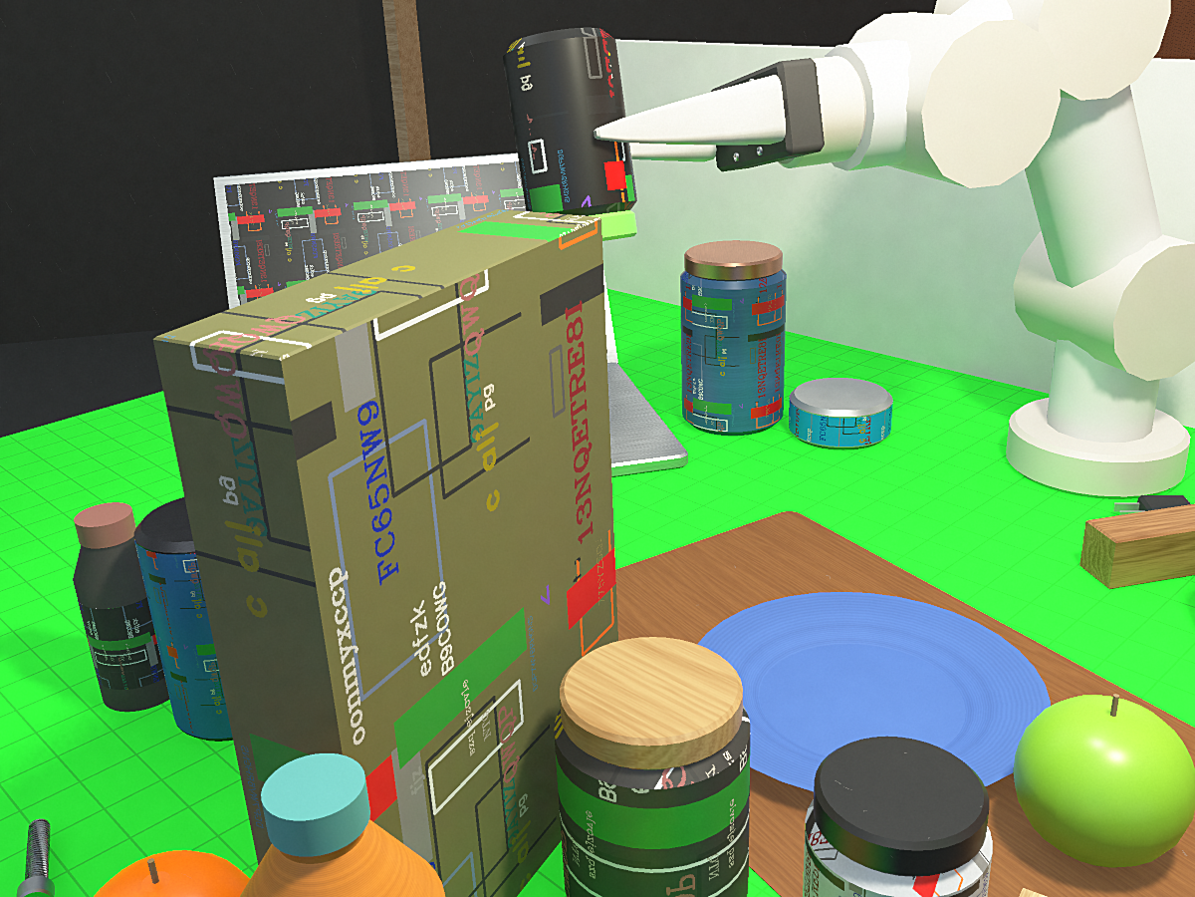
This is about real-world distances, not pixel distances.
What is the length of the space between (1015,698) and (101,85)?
3.566 metres

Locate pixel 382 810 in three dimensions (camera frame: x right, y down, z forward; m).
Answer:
(-0.077, 0.130, 0.421)

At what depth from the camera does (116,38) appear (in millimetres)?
3469

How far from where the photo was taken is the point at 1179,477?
86.9 centimetres

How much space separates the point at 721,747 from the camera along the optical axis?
0.462 meters

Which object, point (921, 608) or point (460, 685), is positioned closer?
point (460, 685)

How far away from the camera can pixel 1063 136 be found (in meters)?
0.764

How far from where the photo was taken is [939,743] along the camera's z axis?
604mm

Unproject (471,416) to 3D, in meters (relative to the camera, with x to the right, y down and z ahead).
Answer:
(-0.046, -0.012, 0.431)

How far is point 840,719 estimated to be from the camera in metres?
0.626

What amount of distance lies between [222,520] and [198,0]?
11.586ft

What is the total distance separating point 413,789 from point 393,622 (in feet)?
0.236

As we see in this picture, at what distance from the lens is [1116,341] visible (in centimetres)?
80.6

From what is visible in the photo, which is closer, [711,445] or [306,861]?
[306,861]

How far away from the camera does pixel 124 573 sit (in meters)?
0.639

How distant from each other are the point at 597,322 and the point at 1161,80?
0.637m

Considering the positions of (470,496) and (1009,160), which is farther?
(1009,160)
